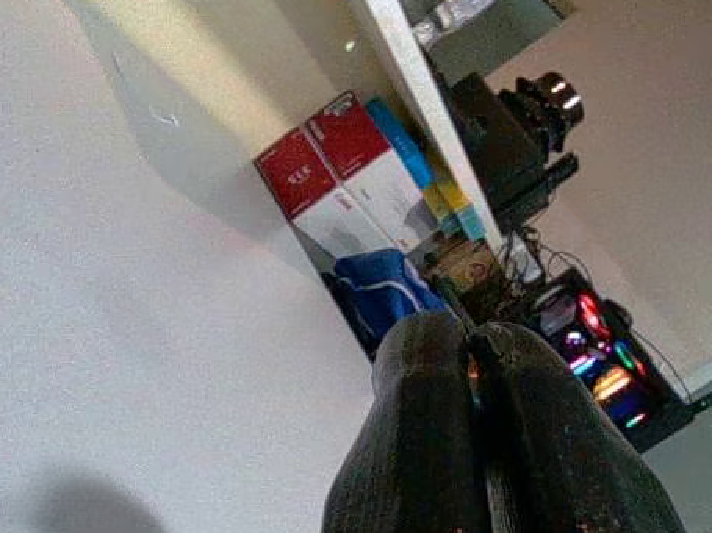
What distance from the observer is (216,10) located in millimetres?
882

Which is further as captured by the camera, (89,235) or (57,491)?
(89,235)

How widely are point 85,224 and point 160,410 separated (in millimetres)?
139

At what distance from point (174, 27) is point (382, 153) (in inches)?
14.12

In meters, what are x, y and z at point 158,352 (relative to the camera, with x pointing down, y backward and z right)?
(0.051, -0.383, -0.116)

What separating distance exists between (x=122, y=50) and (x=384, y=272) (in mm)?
476

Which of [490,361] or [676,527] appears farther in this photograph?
[490,361]

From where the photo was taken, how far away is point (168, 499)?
299 millimetres

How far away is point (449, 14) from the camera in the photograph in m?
1.115

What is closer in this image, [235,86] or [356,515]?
[356,515]

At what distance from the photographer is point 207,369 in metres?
0.421

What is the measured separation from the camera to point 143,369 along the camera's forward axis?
35.5 centimetres

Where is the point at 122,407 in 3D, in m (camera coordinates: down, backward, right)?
(0.069, -0.316, -0.113)

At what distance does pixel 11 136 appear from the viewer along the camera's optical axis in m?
0.407

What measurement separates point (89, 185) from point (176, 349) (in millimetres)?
142

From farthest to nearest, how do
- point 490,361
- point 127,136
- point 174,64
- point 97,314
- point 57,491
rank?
point 174,64 > point 127,136 > point 97,314 > point 57,491 > point 490,361

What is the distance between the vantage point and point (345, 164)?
1.059 metres

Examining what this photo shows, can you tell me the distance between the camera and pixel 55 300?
32.9 centimetres

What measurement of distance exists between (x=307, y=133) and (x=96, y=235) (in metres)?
0.716

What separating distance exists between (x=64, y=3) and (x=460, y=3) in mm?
655

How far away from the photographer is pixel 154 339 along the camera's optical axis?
387 millimetres

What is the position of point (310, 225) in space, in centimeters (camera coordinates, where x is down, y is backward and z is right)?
(-6.9, -109.2, -7.6)

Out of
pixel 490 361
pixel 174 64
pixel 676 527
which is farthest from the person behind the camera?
pixel 174 64
